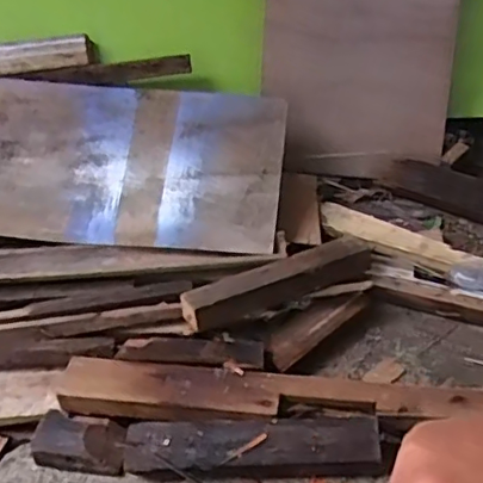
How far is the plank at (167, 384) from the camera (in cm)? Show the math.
Edge pixels: (55, 385), (278, 405)
Physical size ≈ 29.0 cm
Apparent size = √((278 − 55)² + (405 − 385)²) = 224 px
Focal length ≈ 680 px
Depth = focal length × physical size / apparent size = 680 × 29.0 / 224 = 88.0 cm
